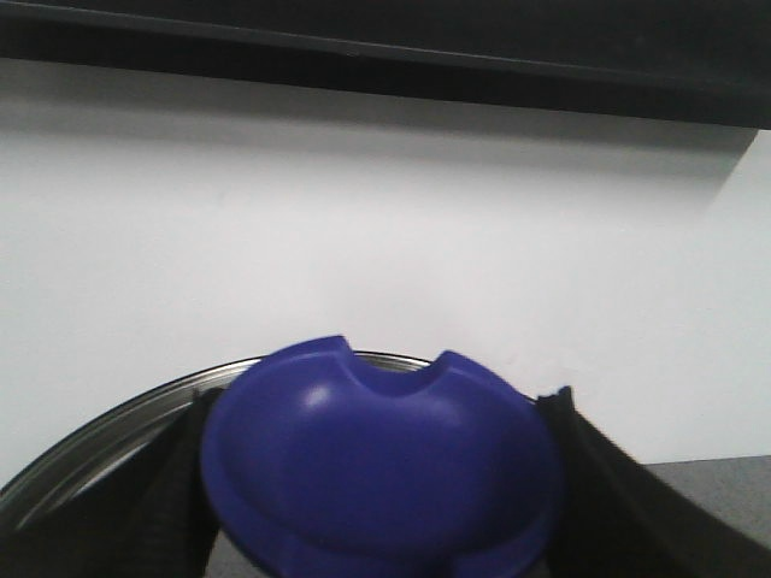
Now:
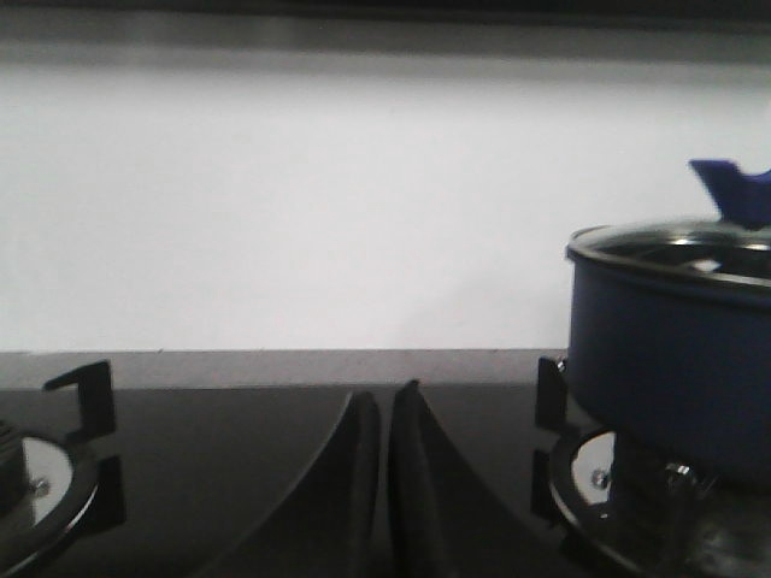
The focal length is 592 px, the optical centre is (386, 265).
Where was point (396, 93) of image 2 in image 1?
[225, 176]
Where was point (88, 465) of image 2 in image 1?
out of view
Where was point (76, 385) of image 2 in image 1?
out of view
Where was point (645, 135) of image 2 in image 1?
[559, 240]
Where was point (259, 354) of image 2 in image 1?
hidden
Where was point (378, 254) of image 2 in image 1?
hidden
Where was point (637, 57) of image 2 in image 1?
[562, 143]
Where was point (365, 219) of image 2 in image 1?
[180, 342]
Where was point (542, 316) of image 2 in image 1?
hidden
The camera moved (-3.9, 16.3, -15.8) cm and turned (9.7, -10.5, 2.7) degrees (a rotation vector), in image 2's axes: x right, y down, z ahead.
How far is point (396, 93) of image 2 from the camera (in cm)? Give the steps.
Same point in image 1: (225, 176)
Lens distortion: small
Without the rotation = (225, 176) rotated by (-9.7, 10.5, -2.7) degrees = (337, 283)
Shift in y = 283 − 93 = 190 px
Pixels from centre = 283 − 265 = 18 px
Depth = (focal length × move down − pixels from centre × move ahead) ÷ shift = (592 × 16.3 − 18 × (-15.8)) ÷ 190 = (9649.6 − (-284.4)) ÷ 190 = 9934 ÷ 190 = 52.3 cm
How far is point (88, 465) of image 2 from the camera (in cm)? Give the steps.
Same point in image 1: out of view, so can't triangulate
Estimated depth ≈ 35.0 cm
